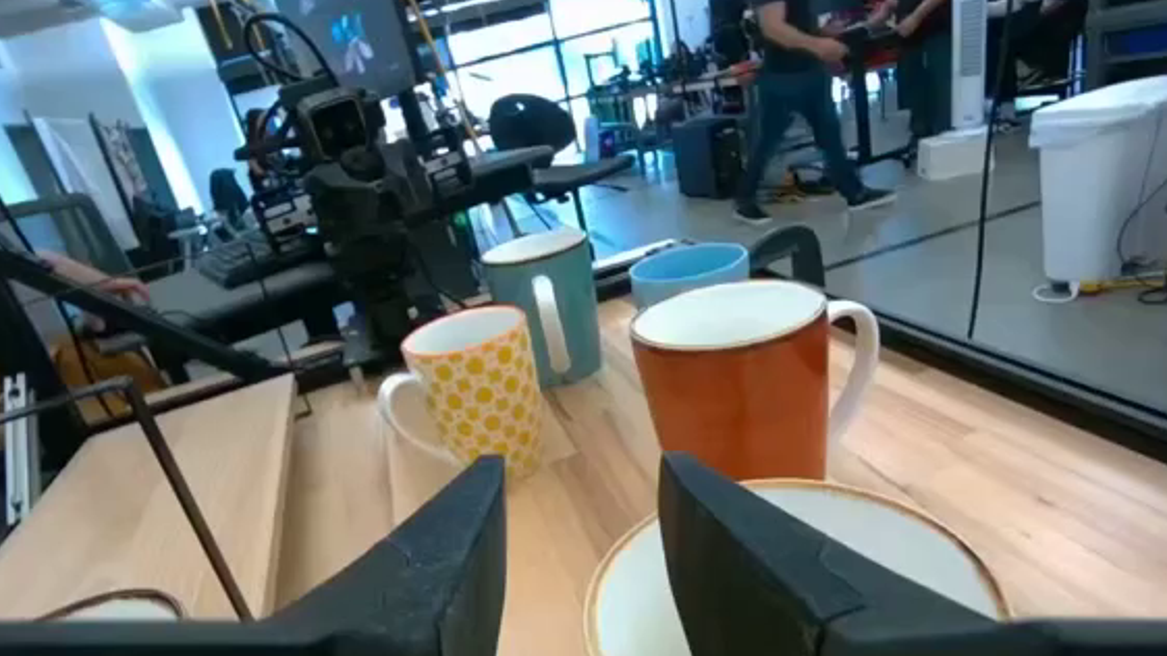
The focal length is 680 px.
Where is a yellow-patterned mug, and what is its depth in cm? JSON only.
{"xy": [470, 356], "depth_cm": 41.7}
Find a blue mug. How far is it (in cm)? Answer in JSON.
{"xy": [538, 266], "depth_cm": 54.5}
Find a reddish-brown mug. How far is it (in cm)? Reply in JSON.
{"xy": [731, 341], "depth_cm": 30.2}
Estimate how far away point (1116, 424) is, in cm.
35.4
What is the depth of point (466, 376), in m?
0.422
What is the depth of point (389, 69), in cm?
108.6
